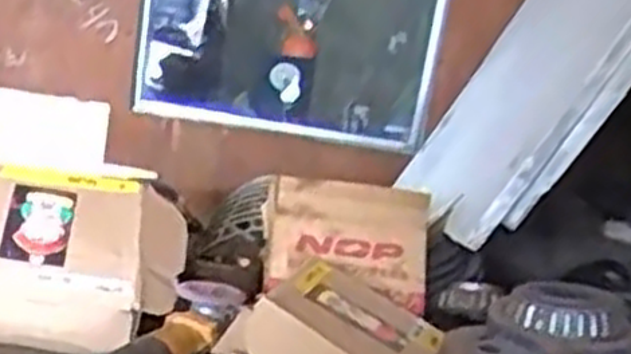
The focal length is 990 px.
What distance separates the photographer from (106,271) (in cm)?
113.9

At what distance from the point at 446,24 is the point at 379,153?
0.305m

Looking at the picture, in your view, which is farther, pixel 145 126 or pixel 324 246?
pixel 145 126

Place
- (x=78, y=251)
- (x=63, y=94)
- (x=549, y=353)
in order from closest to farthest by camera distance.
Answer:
1. (x=549, y=353)
2. (x=78, y=251)
3. (x=63, y=94)

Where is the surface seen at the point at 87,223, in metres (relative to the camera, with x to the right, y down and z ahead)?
(-0.277, 0.056, 1.182)

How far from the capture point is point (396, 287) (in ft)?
4.301

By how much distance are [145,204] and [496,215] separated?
0.469 metres

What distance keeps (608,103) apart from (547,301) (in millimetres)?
360

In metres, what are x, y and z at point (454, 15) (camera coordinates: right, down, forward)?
(0.284, -0.332, 2.081)

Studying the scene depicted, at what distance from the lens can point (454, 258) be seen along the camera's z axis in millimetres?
1526

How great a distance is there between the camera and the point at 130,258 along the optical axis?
45.91 inches

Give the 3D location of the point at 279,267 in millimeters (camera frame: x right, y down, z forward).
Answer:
(-47, 120, 1302)

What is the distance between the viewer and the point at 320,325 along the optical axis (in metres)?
1.060

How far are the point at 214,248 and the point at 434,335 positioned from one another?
0.524 metres

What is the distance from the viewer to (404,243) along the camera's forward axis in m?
1.311

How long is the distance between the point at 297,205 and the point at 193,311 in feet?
0.807

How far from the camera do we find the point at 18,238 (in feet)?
3.726

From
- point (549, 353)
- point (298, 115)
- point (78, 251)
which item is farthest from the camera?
point (298, 115)

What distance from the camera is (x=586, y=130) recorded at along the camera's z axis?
1343mm

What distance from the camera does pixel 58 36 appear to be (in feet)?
6.537

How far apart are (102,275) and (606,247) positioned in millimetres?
1005

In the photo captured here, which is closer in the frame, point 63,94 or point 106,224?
point 106,224

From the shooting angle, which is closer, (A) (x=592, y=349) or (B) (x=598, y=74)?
(A) (x=592, y=349)
